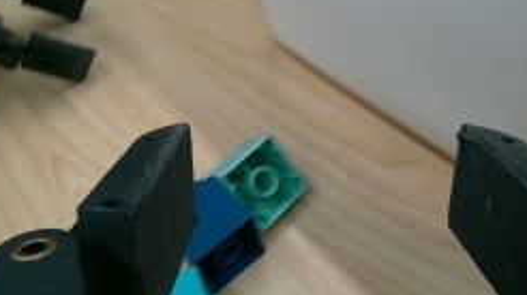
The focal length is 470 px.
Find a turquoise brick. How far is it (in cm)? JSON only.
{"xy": [260, 174], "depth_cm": 21.4}
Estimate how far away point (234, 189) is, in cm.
20.7
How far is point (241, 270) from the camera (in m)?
0.201
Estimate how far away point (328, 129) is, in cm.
25.1
